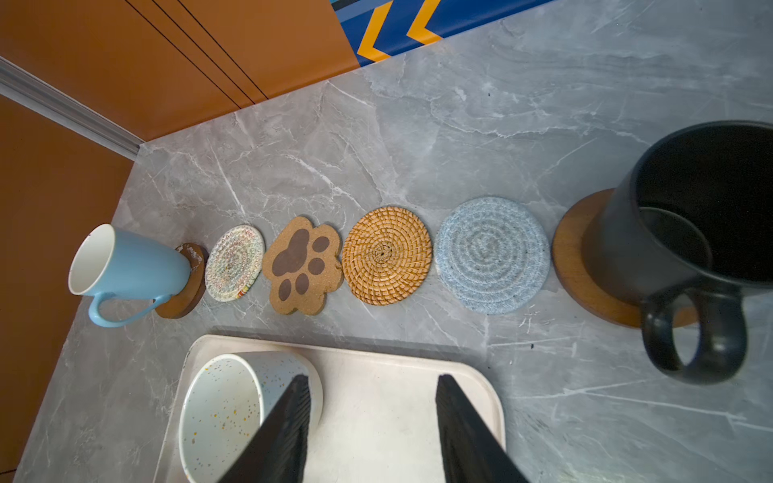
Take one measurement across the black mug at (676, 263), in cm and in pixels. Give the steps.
Real span ≈ 12.7 cm
Opposite edges: (676, 131), (676, 379)
Span in pixels = 379 − 131 = 248 px
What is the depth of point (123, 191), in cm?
60.3
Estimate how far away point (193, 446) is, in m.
0.223
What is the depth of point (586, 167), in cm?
25.9
